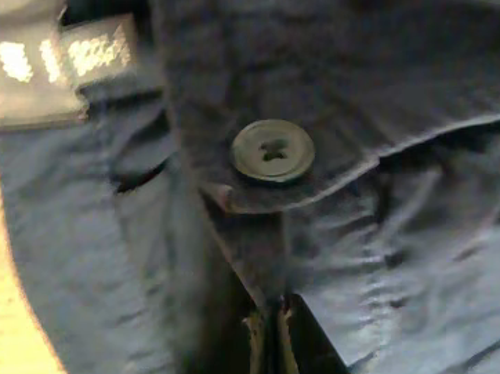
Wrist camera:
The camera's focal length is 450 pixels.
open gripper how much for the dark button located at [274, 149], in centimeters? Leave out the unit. 2.7
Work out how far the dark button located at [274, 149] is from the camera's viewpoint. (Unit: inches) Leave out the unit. 5.9
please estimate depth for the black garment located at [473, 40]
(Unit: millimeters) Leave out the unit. 160
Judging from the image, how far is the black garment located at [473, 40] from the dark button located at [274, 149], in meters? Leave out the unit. 0.082
